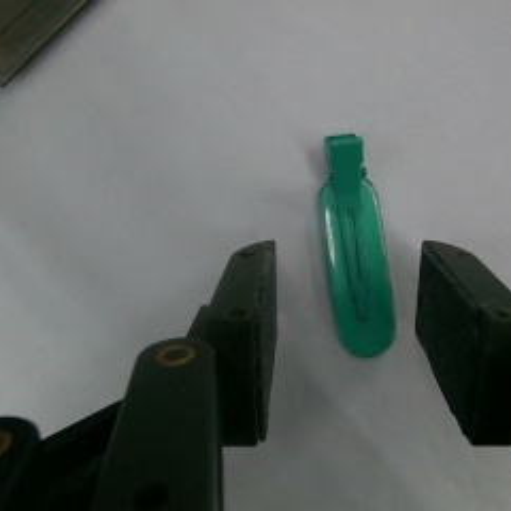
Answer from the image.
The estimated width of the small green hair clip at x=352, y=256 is 0.6 inches.
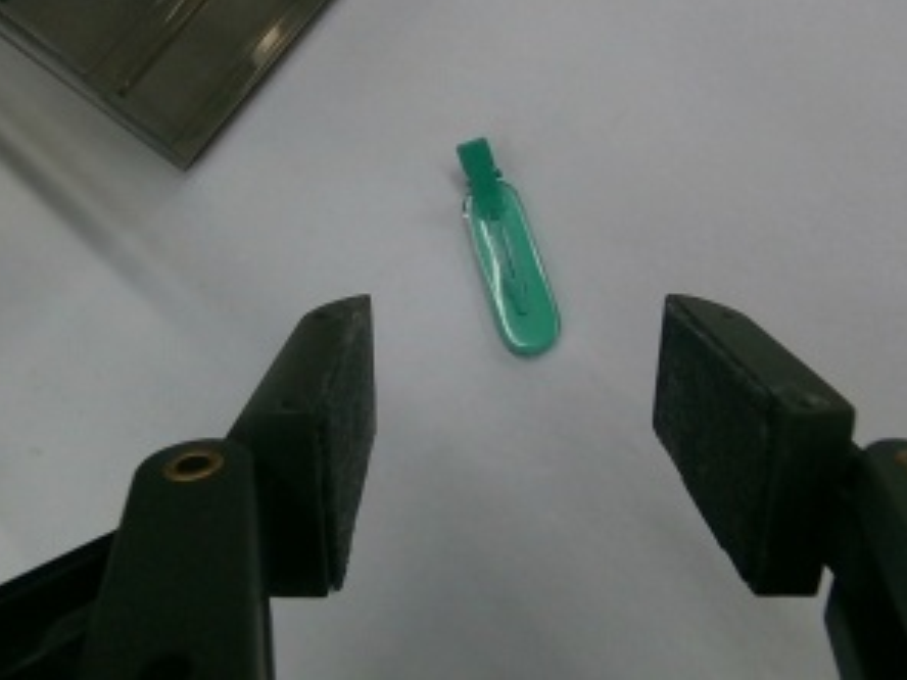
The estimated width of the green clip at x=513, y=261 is 0.6 inches.
